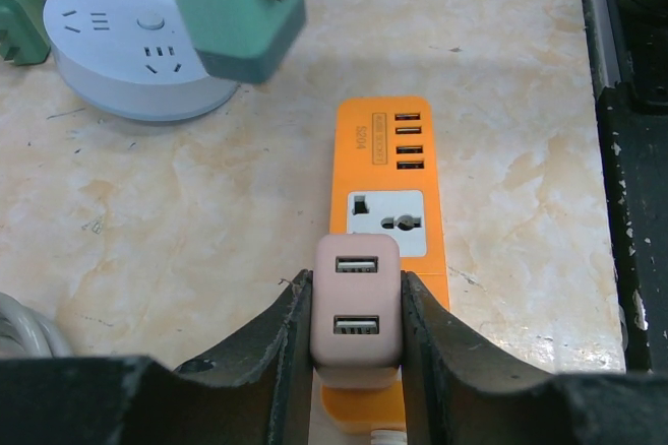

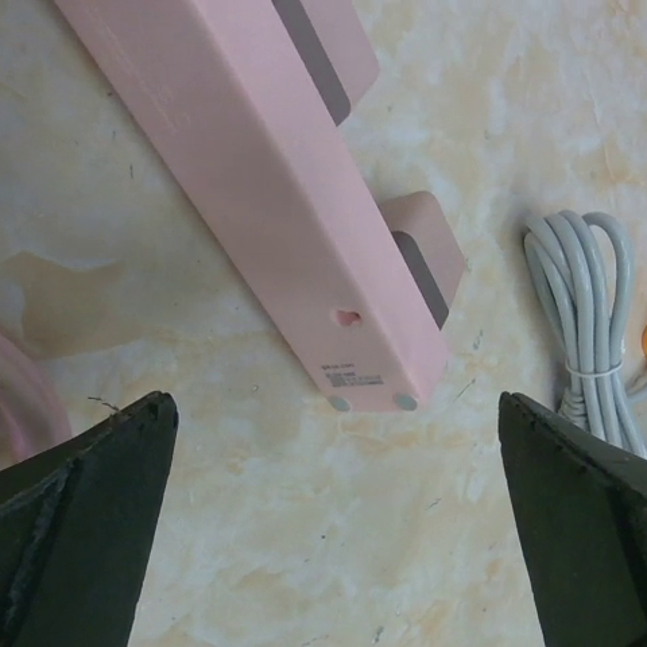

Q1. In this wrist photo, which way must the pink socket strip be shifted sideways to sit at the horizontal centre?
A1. Right

